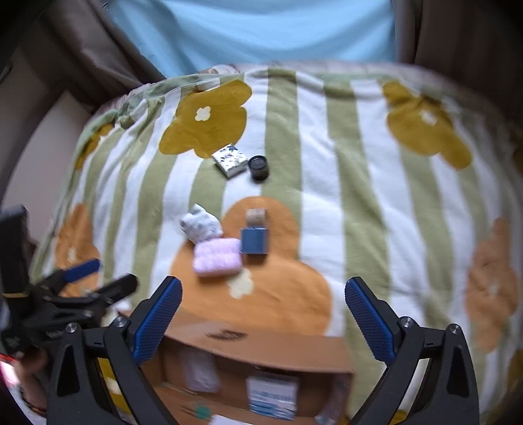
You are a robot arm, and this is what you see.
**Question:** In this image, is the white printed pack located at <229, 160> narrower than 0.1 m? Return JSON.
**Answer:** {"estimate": true}

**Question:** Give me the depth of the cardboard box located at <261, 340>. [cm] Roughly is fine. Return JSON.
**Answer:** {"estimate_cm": 22}

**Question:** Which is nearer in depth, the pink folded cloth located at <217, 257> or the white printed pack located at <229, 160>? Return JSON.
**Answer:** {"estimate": "pink folded cloth"}

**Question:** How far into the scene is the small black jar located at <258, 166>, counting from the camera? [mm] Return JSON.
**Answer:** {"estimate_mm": 337}

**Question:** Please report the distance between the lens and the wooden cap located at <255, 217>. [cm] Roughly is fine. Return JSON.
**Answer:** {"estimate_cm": 30}

